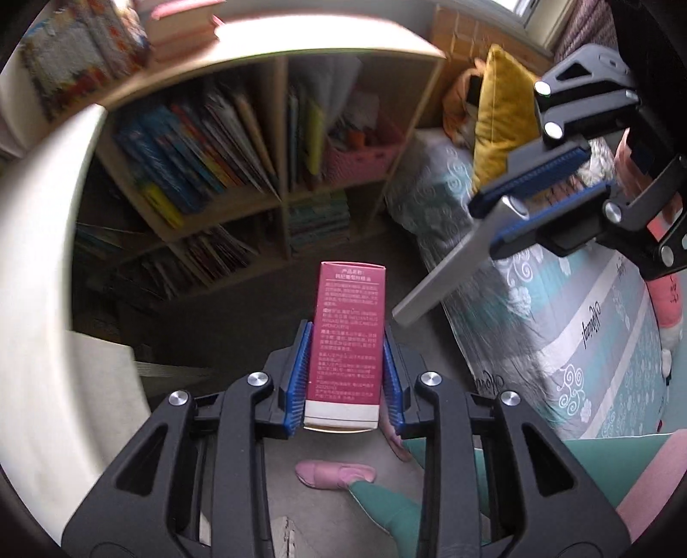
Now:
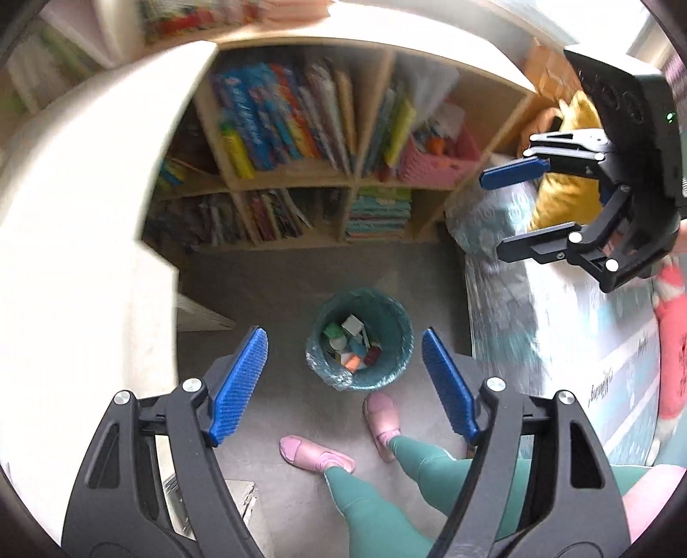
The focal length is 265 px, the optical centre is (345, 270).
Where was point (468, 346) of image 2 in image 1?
[446, 325]
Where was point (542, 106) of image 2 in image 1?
[456, 69]
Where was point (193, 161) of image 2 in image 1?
[124, 224]
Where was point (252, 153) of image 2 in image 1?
[175, 200]
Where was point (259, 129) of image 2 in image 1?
[176, 175]
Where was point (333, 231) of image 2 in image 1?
[279, 251]
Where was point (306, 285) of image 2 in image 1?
[269, 313]
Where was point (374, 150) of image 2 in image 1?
[293, 162]
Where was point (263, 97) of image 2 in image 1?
[171, 141]
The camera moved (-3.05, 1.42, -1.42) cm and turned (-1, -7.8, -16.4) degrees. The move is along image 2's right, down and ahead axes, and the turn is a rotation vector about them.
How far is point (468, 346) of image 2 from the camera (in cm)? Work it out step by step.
Match in image 1: (446, 325)
Lens distortion: too large to triangulate
Depth by eye ≈ 88.0 cm
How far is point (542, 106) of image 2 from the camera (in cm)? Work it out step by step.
Match in image 1: (456, 69)
Lens distortion: too large to triangulate
Depth by eye ≈ 46.1 cm
